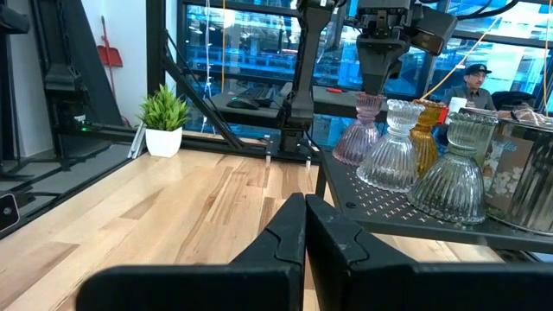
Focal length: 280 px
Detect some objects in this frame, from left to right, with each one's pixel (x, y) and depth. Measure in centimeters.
red dustpan: [110, 56], 270.1 cm
potted green plant: [163, 114], 66.1 cm
black computer mouse: [242, 103], 104.3 cm
clear glass vase: [359, 138], 36.7 cm
black metal rack: [378, 211], 25.0 cm
clear glass vase: [390, 165], 30.4 cm
amber glass vase: [424, 145], 33.6 cm
clear glass vase: [452, 190], 25.3 cm
glass jar: [518, 172], 24.3 cm

